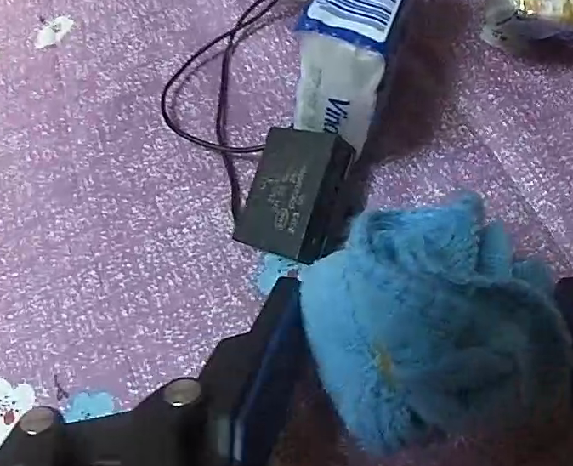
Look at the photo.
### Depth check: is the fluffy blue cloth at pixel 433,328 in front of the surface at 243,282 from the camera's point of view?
Yes.

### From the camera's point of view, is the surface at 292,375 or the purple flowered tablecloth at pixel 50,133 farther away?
The purple flowered tablecloth at pixel 50,133.

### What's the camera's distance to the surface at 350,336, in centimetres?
Approx. 10.2 cm.

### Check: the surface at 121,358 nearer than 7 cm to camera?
No.

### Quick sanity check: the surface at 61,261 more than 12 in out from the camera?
No.

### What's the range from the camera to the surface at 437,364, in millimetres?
Approx. 89 mm.

